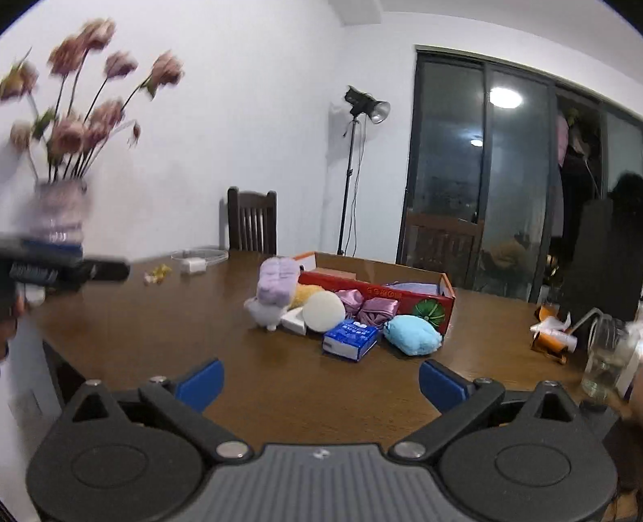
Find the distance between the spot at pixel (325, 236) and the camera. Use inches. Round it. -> 90 in
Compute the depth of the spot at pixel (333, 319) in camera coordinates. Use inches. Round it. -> 16 in
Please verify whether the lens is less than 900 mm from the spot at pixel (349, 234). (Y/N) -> N
